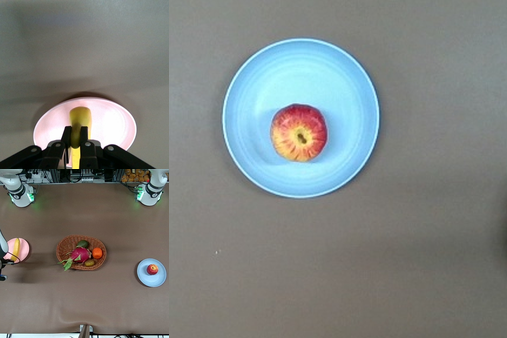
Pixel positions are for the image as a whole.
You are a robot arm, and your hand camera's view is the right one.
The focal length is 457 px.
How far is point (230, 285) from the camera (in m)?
0.646
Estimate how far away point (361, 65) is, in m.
0.585
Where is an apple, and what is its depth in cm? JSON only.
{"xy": [299, 133], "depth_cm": 53.9}
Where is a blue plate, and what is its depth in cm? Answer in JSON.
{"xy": [253, 155], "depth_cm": 60.3}
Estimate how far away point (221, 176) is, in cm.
61.7
